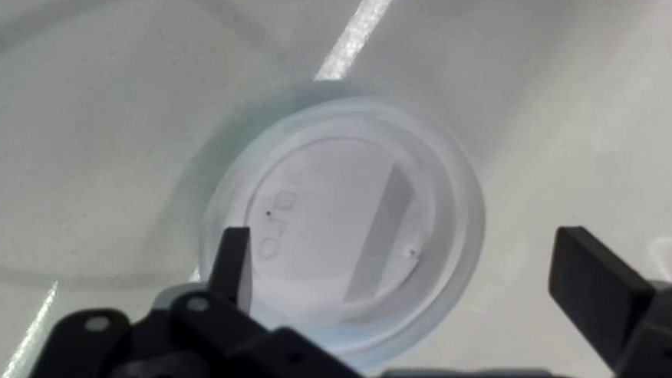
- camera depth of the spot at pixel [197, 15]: 154 millimeters.
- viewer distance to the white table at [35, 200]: 157 millimeters.
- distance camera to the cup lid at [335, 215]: 187 millimeters.
